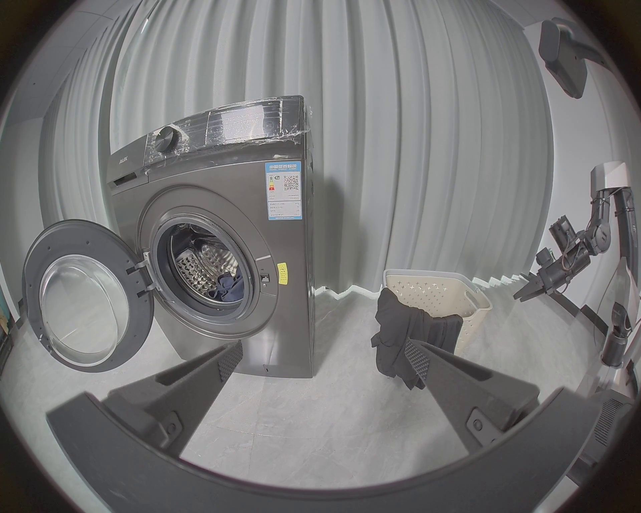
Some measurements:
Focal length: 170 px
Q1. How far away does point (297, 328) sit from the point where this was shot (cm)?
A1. 45.8

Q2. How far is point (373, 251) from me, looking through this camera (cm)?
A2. 101.2

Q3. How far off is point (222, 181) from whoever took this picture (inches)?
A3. 11.9

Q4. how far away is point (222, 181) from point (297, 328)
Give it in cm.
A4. 40.5

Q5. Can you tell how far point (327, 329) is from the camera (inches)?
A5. 33.2

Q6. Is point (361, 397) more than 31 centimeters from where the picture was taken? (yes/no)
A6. Yes

